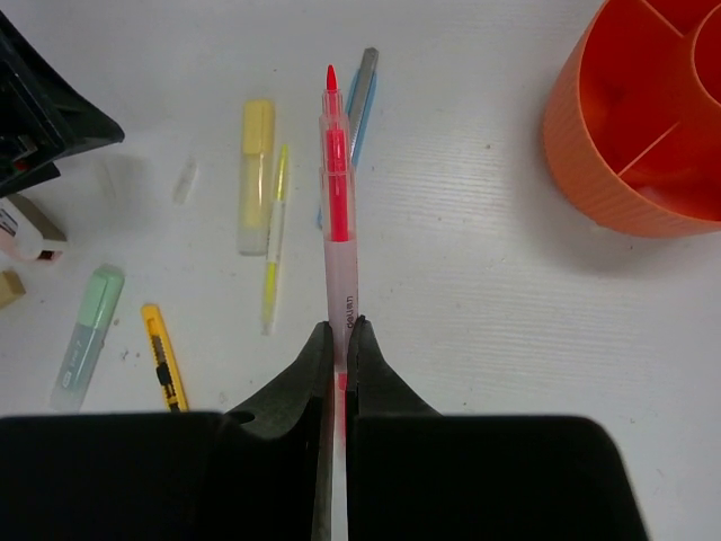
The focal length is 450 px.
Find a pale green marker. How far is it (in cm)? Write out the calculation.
Pixel: (89, 331)
Opposite edges: (72, 334), (102, 344)
Span in the image = √((102 − 72)² + (344 − 334)²) = 32 px
Physical span ≈ 2.4 cm
Distance = focal length × physical span ÷ span in the image = 450 × 2.4 ÷ 32 = 33.8 cm
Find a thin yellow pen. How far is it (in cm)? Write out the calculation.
Pixel: (273, 241)
Opposite edges: (266, 334), (284, 144)
Span in the image = √((284 − 266)² + (334 − 144)²) = 191 px
Physical span ≈ 14.7 cm
Distance = focal length × physical span ÷ span in the image = 450 × 14.7 ÷ 191 = 34.6 cm
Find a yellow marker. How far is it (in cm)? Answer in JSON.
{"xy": [256, 169], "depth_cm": 33.7}
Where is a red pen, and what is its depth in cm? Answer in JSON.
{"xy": [336, 192], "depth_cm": 12.4}
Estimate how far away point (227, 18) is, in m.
0.36
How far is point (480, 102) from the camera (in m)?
0.33
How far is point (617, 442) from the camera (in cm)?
31.0
